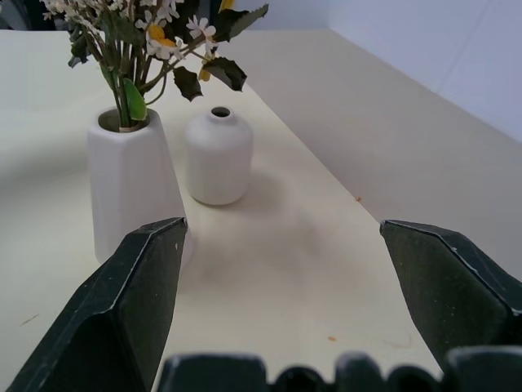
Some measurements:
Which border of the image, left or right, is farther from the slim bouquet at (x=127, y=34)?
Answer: right
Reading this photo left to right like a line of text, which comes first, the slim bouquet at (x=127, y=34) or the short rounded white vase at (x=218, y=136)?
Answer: the slim bouquet
